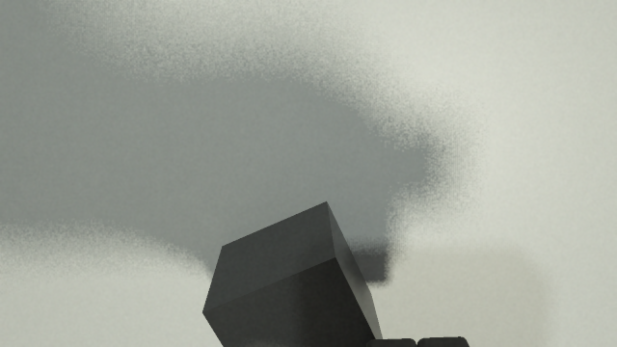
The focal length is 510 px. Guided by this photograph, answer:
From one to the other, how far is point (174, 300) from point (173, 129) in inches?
1.96

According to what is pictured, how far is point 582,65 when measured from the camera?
12.6 cm

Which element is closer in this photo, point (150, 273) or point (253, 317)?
point (253, 317)

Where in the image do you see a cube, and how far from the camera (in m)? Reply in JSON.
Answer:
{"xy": [291, 287], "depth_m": 0.109}

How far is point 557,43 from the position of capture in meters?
0.124

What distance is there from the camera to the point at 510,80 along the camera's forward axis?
5.00 inches

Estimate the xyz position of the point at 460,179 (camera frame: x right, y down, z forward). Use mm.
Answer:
(40, 2, 135)

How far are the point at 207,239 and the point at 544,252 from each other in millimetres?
93

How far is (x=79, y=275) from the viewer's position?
142mm

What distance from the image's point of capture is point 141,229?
5.42 inches

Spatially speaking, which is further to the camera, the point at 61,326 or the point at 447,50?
the point at 61,326

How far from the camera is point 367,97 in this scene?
0.128m

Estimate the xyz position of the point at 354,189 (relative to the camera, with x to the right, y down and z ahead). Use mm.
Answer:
(12, 4, 135)

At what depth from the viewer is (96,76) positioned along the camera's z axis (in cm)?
12.4

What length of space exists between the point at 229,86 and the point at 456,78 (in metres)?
0.056

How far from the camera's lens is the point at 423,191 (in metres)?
0.136
